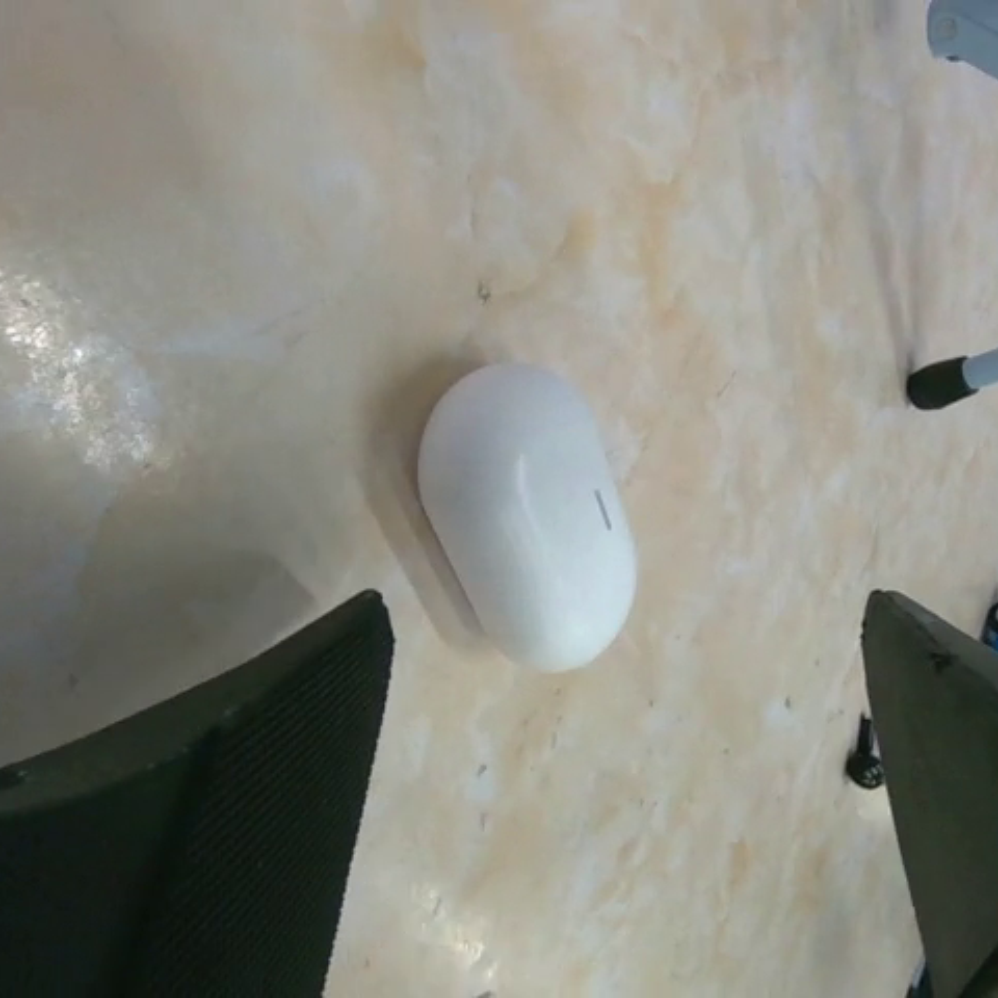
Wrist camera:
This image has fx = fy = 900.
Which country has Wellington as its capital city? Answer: New Zealand
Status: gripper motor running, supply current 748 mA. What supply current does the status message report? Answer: The reported supply current is 748 mA.
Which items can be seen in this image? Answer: The image shows a rounded white case, a small black object, parts of grey poles, one with a black tip, and two dark gripper fingers on a marbled beige surface.
Work out how far the gripper fingertips are from the white charging case @ (527,514). Say it as you would aloud. Answer: Three centimetres
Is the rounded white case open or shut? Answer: It appears to be shut.
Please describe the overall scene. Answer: A smooth, rounded white case rests near the centre of a glossy beige surface with a marbled pattern. Two dark gripper fingers extend into the lower part of the view, and a small black object lies beside the right-hand one. Parts of grey poles are visible at the right edge, one of them ending in a black tip.
